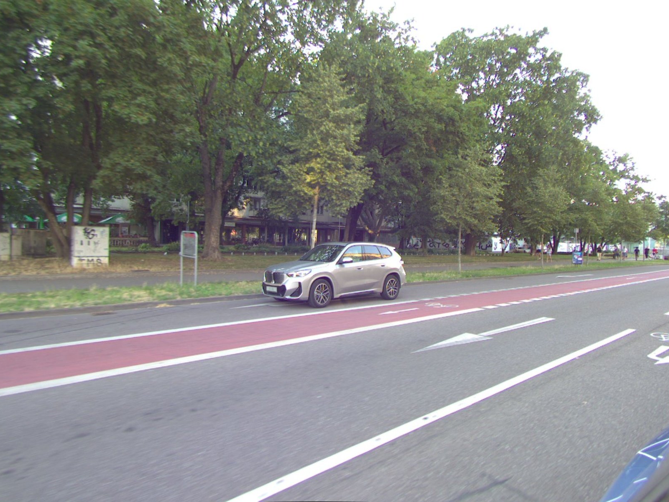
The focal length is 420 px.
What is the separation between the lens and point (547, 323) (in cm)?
836

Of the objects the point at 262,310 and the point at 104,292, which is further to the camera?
the point at 104,292

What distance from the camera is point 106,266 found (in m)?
15.3

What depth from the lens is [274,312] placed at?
9059 mm

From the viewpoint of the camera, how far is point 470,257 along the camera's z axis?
33134 mm

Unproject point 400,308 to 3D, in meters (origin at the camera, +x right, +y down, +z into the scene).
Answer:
(1.56, 1.31, 9.89)

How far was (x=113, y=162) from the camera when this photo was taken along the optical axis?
1260 cm

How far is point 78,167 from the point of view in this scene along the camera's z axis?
46.9ft

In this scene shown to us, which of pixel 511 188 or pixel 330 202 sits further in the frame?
pixel 511 188

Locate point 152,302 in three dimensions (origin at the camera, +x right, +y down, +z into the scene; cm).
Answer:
(-445, 121, 998)

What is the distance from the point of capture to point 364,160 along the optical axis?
16491mm

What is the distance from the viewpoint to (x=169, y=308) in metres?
9.56

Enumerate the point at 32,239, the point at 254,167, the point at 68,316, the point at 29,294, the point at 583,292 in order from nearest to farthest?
the point at 68,316 → the point at 29,294 → the point at 583,292 → the point at 254,167 → the point at 32,239

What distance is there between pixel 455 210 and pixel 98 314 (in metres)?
17.3

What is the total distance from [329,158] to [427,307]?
5998 mm

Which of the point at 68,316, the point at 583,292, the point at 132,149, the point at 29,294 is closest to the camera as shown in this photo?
the point at 68,316

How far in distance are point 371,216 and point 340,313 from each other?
47928 millimetres

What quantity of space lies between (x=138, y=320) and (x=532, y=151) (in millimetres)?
32011

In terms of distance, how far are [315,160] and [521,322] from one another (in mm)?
8624

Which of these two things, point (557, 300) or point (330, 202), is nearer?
point (557, 300)

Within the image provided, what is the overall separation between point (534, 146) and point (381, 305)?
25.5m

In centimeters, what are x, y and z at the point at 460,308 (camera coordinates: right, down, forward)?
(304, 132, 1013)

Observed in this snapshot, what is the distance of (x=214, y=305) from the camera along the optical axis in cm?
1018
